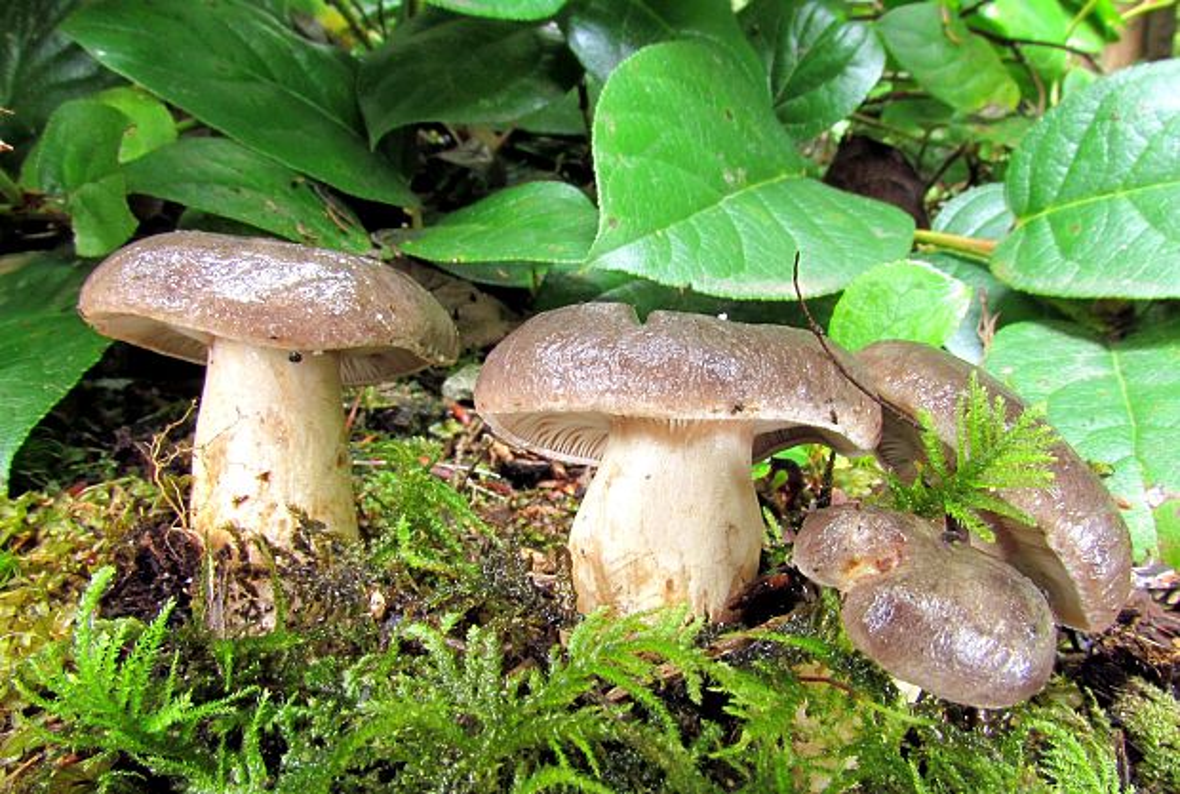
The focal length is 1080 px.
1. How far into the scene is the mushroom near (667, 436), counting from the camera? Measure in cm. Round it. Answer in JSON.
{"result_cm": 23}
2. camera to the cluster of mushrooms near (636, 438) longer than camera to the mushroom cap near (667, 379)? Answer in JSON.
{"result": true}
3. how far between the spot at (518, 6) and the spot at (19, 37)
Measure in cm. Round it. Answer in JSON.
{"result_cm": 16}
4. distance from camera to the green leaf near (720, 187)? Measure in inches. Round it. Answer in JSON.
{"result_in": 10}
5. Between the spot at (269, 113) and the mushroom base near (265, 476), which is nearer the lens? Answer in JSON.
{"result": "mushroom base near (265, 476)"}
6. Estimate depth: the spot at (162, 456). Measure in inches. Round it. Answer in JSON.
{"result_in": 11}
